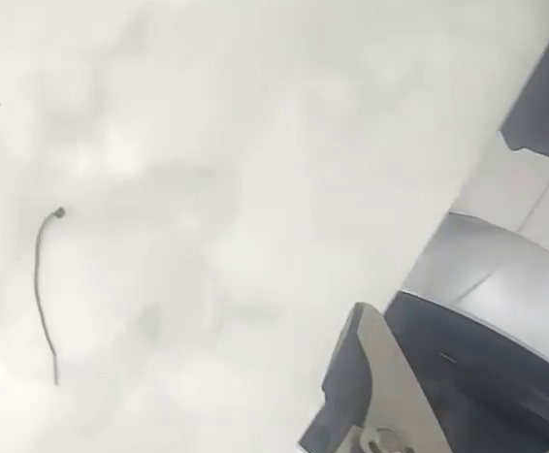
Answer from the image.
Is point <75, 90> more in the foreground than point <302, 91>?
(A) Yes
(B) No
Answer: A
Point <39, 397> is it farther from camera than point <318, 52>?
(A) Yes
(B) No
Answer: B
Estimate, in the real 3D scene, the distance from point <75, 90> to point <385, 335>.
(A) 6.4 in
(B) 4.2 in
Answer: A
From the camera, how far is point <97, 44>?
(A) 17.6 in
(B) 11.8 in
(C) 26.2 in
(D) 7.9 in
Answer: D
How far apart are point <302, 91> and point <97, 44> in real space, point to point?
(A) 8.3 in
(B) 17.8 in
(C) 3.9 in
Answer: C
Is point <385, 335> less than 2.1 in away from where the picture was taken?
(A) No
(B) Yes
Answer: A
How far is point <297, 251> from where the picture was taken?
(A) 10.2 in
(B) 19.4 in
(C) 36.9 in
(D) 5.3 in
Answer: A
